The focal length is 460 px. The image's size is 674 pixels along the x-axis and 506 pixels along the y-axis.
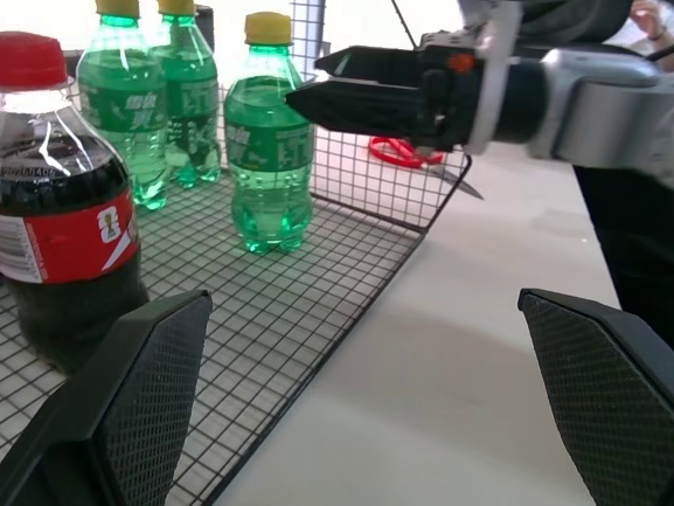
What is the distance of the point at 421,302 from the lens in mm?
315

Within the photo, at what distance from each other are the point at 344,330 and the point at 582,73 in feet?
0.617

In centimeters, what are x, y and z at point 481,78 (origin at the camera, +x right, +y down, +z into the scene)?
(7.2, -8.7, 23.4)

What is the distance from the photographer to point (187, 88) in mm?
371

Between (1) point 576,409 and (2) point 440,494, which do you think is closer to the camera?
(1) point 576,409

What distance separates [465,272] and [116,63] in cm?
28.9

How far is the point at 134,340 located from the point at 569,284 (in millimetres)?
356

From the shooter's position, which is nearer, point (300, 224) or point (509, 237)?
point (300, 224)

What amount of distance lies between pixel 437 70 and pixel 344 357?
161 millimetres

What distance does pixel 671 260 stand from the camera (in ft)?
2.746

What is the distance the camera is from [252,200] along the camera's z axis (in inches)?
12.53

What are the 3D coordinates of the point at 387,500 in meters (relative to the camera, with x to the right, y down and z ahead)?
(0.021, 0.105, 0.194)

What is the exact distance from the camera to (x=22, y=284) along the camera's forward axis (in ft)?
0.626

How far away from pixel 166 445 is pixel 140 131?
1.006 feet

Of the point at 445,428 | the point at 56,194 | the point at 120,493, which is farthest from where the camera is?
the point at 445,428

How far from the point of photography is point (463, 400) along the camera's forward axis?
24.5cm

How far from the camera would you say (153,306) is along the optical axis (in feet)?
0.276

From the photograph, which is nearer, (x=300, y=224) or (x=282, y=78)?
(x=282, y=78)

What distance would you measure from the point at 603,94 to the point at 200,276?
257 mm

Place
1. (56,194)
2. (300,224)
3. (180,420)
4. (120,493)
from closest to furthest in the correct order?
(120,493) → (180,420) → (56,194) → (300,224)

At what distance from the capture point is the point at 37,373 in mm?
228

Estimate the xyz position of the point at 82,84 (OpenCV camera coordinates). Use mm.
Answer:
(-177, -117, 313)

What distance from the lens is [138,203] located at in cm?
36.0
